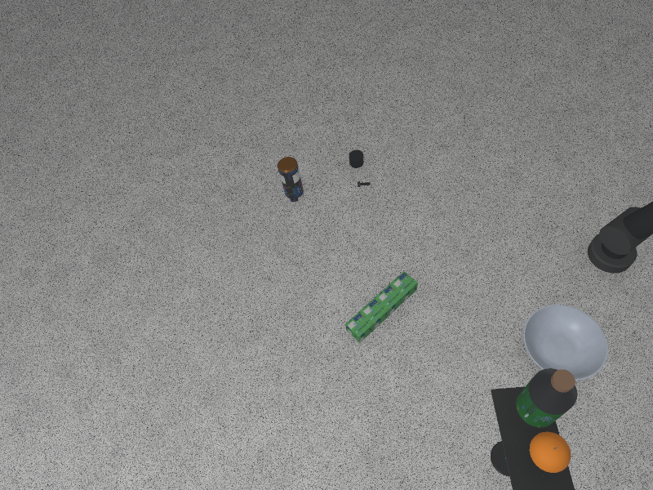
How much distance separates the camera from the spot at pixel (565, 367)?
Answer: It's about 1103mm away.
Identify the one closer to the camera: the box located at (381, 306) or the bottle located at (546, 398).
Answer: That's the bottle.
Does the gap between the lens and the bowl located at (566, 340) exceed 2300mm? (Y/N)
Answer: N
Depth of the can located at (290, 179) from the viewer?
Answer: 1329mm or so.
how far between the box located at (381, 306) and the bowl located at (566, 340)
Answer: Roughly 414mm.
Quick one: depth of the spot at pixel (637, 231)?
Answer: 1079mm or so.
